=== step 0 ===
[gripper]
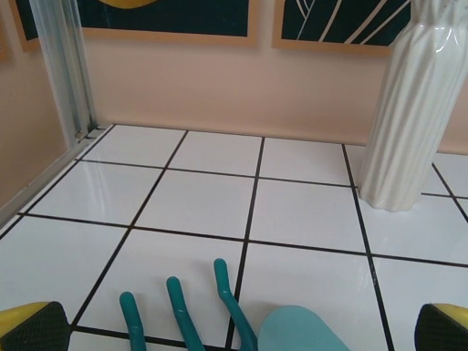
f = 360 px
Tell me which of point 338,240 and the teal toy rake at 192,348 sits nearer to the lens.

teal toy rake at 192,348

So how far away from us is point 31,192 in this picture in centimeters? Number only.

34.7

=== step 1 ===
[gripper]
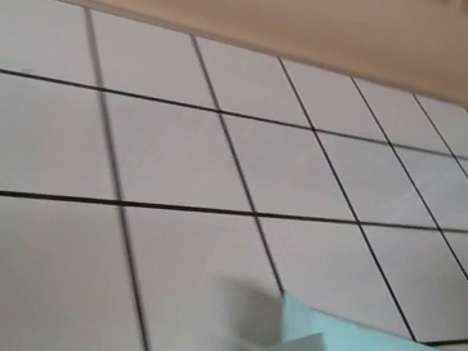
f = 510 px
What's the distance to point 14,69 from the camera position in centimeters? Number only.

32.9

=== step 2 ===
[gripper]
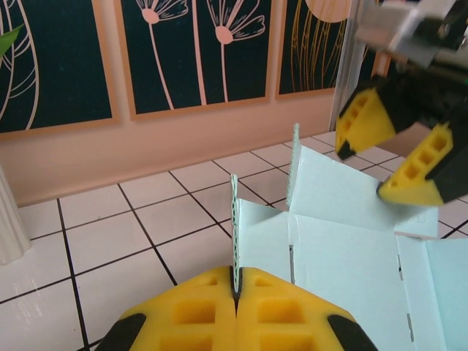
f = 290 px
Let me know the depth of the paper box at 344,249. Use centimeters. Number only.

19.0

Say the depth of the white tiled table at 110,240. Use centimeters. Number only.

39.7

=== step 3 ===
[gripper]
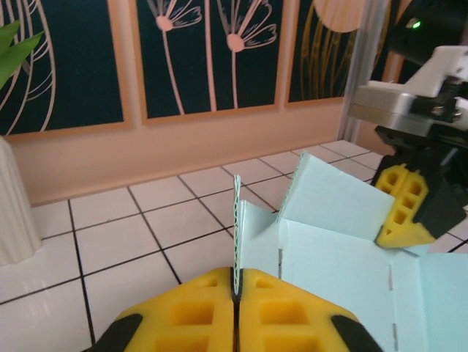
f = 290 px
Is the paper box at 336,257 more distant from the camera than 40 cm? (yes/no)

no

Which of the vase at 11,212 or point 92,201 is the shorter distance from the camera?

vase at 11,212

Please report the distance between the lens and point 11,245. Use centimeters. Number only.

35.0

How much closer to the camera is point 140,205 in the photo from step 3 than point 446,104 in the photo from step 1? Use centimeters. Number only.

17.9

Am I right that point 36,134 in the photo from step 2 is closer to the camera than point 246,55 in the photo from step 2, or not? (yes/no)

yes

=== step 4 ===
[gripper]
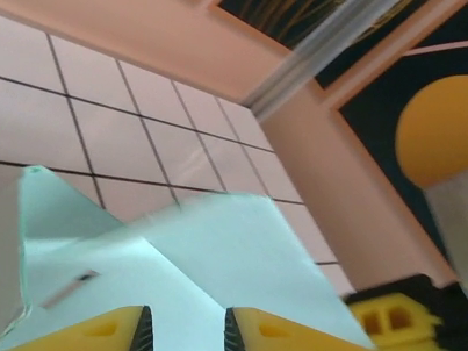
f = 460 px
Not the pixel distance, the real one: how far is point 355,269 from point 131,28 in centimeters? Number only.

47.6

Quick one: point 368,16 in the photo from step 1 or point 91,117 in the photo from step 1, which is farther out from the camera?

point 368,16 in the photo from step 1

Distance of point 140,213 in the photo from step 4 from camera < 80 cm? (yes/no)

yes

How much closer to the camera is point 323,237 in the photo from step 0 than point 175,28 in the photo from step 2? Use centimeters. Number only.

21.6

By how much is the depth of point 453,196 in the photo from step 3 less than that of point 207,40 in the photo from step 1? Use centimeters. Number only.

26.9

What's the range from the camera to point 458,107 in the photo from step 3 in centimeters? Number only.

18.6

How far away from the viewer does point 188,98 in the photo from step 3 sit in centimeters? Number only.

57.9

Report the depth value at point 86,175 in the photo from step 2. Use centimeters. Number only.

53.6

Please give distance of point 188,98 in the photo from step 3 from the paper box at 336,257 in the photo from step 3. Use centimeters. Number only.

47.0

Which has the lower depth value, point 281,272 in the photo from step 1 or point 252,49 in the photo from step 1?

point 281,272 in the photo from step 1

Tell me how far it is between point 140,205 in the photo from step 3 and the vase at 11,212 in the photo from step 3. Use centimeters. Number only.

18.3

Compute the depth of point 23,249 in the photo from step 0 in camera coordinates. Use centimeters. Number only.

28.1

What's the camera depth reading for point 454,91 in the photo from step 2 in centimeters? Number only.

19.1

